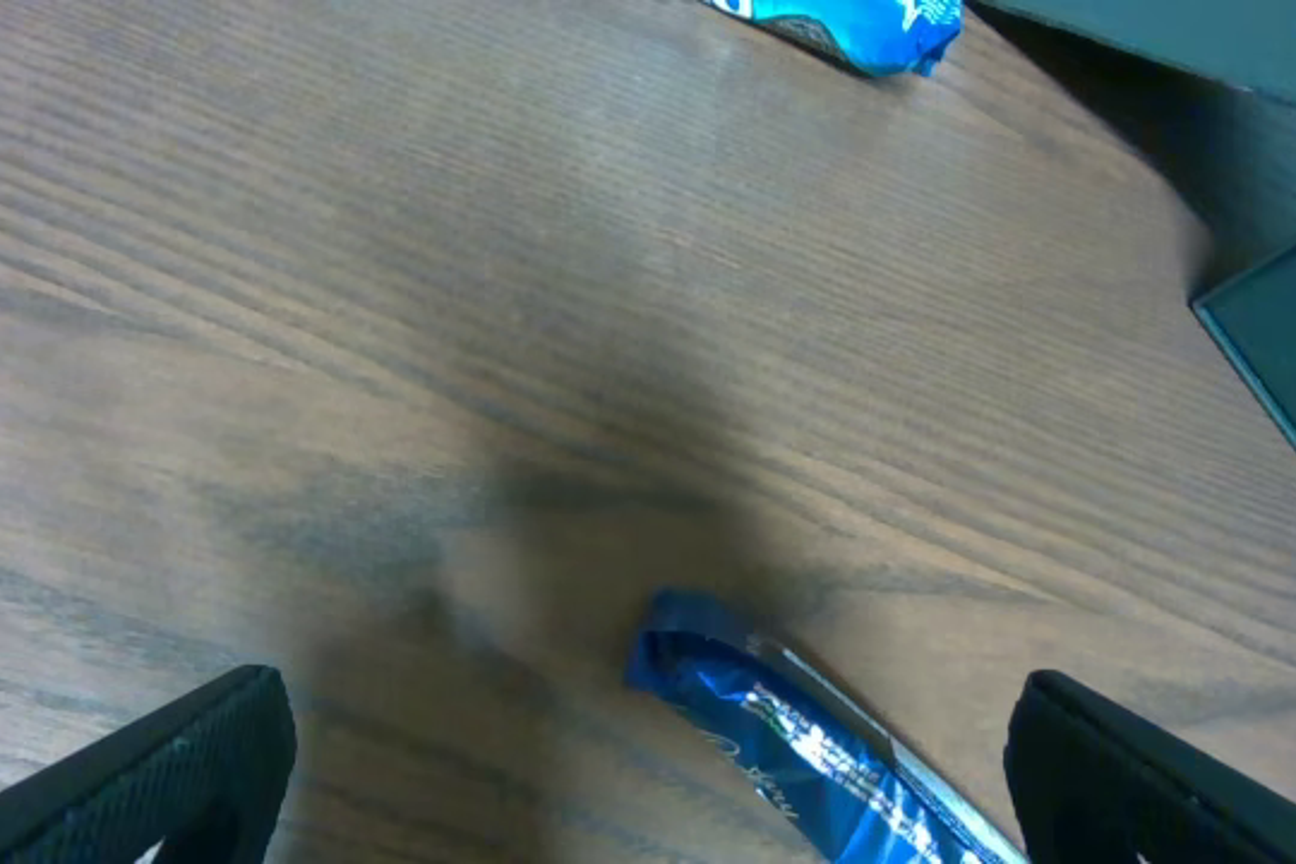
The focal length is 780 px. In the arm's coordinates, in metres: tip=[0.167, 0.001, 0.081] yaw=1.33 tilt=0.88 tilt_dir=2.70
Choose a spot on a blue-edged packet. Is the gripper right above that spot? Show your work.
Blue-edged packet: pixel (838, 776)
Spot straight below the gripper: (537, 734)
Gap right in the picture ~ 0.069 m
Gap up in the picture ~ -0.008 m
Picture right, in the arm's axes = (cos(yaw), sin(yaw)) = (cos(1.33), sin(1.33)) = (0.238, 0.971)
Picture up, in the arm's axes = (-sin(yaw), cos(yaw)) = (-0.971, 0.238)
Move = gap right * picture right + gap up * picture up = 0.069 * (0.238, 0.971) + (-0.008) * (-0.971, 0.238) = (0.024, 0.065) m
Goal = tip + move = (0.167, 0.001) + (0.024, 0.065) = (0.191, 0.066) m
Length of the move = sqrt(0.024**2 + 0.065**2) = 0.069 m
Lined up (within 0.02 m)? 0.069 >= 0.02, so no
